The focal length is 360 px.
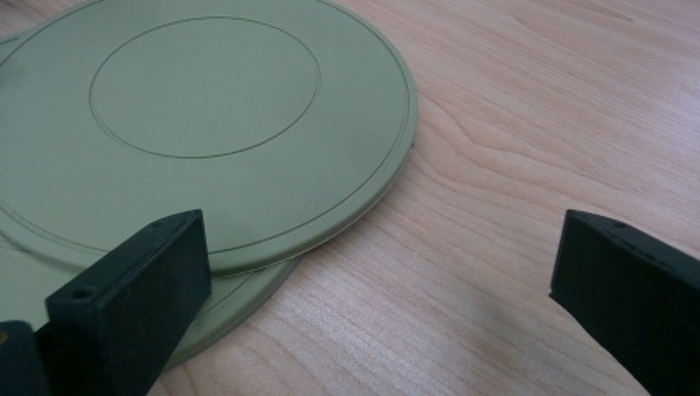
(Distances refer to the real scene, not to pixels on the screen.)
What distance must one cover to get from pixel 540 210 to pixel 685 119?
104 mm

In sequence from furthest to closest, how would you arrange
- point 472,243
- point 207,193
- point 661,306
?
point 472,243 → point 207,193 → point 661,306

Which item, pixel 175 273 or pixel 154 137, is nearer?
pixel 175 273

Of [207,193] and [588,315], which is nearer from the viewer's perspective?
[588,315]

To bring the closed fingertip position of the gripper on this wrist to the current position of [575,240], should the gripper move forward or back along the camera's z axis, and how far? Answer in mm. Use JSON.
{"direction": "back", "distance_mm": 35}

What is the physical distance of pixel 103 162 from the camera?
3.85 inches

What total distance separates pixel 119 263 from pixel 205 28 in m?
0.116

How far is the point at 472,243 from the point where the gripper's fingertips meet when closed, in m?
0.037

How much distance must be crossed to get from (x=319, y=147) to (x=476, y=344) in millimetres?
74

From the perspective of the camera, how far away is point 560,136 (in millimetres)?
157

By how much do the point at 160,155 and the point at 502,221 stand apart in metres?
0.114

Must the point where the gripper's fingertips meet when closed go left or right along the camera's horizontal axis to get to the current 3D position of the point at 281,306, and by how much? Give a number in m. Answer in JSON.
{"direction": "left", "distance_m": 0.029}

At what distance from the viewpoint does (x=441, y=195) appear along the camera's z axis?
13.3 centimetres

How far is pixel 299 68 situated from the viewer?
0.131 meters

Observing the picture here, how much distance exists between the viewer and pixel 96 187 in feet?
0.308

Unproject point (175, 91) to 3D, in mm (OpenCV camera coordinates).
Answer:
(-57, -35, 117)

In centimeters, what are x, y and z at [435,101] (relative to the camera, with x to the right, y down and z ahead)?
(3.9, -4.4, 16.3)

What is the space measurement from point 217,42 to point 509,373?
0.151 meters

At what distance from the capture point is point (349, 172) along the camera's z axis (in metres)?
0.103

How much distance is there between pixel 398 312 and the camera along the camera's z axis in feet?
0.355

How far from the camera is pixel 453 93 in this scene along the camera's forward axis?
0.167 m

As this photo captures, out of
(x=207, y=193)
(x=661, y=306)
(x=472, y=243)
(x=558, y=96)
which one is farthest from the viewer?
(x=558, y=96)

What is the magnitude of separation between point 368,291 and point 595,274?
6.0 centimetres

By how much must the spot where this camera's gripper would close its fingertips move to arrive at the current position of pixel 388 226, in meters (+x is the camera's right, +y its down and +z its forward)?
(0.005, 0.004, 0.012)

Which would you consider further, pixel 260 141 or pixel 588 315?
pixel 260 141

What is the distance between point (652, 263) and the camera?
0.206 ft

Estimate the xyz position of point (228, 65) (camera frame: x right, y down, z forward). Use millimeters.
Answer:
(-43, -48, 129)
